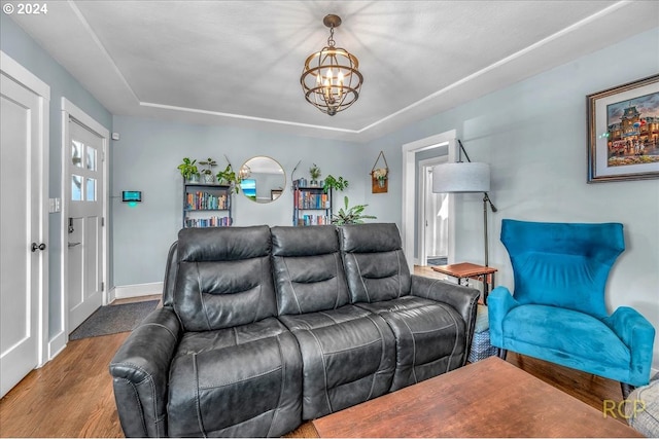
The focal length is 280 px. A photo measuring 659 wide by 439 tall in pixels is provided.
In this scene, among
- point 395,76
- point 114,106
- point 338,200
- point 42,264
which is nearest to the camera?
point 42,264

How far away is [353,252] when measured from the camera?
2.38 metres

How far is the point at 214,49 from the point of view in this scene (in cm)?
239

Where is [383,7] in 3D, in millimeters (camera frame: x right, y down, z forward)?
(362, -1421, 1892)

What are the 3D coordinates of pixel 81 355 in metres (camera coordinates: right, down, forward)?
(-2.04, 1.12, 2.32)

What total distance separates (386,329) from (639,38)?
2.76 m

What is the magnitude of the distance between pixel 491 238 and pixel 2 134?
409 centimetres

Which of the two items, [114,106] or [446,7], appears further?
[114,106]

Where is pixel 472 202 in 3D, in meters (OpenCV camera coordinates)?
(1.67, -0.20, 3.30)

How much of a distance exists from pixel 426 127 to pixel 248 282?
10.7ft

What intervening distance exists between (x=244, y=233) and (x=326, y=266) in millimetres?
672

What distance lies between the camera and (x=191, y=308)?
68.9 inches

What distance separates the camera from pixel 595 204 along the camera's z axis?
7.48ft

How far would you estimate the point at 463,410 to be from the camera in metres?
1.06

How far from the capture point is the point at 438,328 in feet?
6.04

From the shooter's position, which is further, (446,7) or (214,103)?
(214,103)

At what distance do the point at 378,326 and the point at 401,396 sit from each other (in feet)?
1.94

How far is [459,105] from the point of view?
3416 mm

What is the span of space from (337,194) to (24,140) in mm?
3994

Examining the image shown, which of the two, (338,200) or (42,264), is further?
(338,200)

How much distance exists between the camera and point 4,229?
5.91 ft

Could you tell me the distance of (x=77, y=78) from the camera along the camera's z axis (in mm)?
2713

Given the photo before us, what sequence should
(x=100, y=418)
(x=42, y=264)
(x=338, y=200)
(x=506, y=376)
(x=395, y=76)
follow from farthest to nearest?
(x=338, y=200)
(x=395, y=76)
(x=42, y=264)
(x=100, y=418)
(x=506, y=376)
